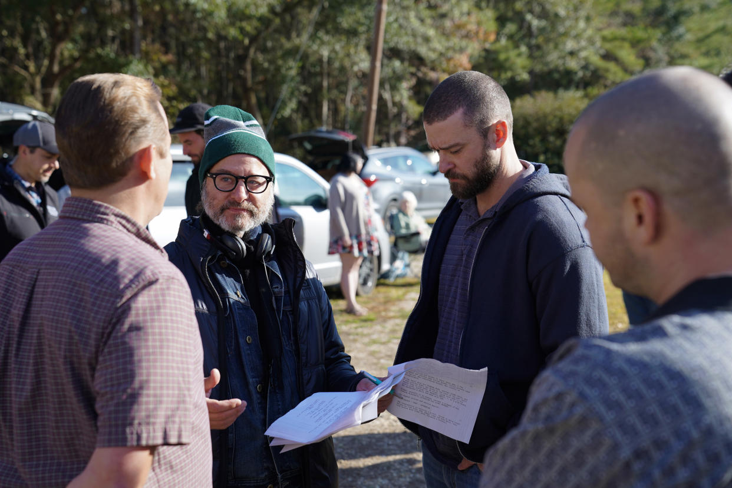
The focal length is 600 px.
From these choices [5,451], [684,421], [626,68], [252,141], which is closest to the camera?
[684,421]

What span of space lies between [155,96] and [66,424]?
0.75 m

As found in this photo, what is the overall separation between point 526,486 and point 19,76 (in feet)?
67.4

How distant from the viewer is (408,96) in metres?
26.9

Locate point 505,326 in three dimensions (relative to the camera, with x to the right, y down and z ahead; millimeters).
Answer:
(472, 279, 2014)

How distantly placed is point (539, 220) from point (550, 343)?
40 cm

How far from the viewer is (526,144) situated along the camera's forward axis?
56.2 feet

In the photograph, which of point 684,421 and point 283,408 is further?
point 283,408

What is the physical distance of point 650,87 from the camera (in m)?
1.00

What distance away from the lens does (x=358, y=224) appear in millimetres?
7113

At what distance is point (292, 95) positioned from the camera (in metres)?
22.2

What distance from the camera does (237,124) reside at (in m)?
2.42

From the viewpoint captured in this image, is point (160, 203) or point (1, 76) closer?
point (160, 203)

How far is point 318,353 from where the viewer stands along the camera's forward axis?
224 cm

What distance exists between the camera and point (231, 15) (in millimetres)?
16812

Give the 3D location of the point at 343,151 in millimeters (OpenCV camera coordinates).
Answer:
(-392, -1595, 10336)

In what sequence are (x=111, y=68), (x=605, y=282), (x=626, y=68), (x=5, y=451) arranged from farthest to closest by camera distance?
(x=626, y=68), (x=111, y=68), (x=605, y=282), (x=5, y=451)

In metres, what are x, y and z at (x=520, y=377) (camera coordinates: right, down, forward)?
(0.51, 0.44, 1.97)

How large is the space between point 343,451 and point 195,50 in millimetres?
20183

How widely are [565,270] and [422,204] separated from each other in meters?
11.5

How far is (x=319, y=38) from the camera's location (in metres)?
20.1

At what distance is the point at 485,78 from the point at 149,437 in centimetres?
175

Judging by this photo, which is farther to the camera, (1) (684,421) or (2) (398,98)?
(2) (398,98)
